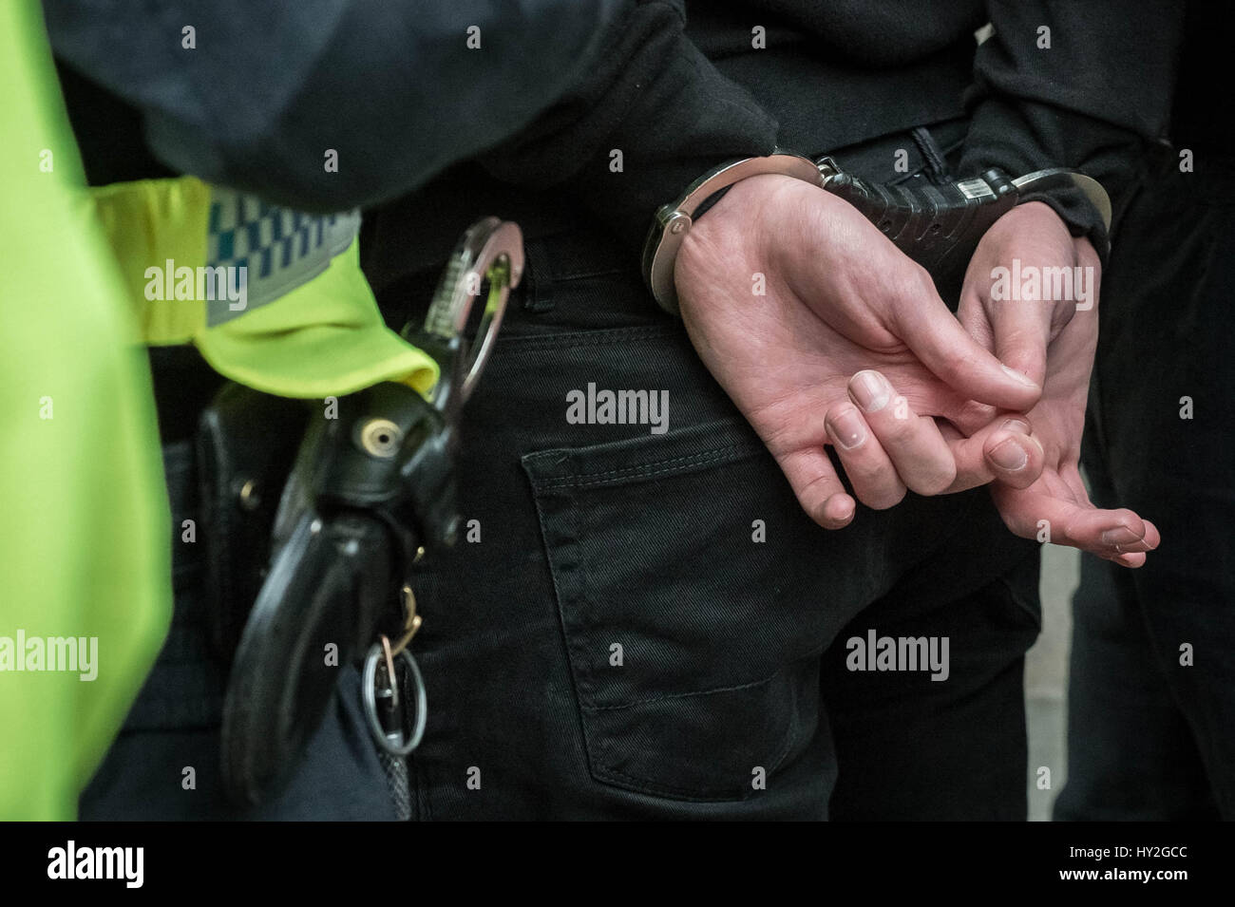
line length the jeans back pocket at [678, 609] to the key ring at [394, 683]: 153 mm
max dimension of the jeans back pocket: 159 mm
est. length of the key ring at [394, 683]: 42 mm
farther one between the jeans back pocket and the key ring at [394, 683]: The jeans back pocket
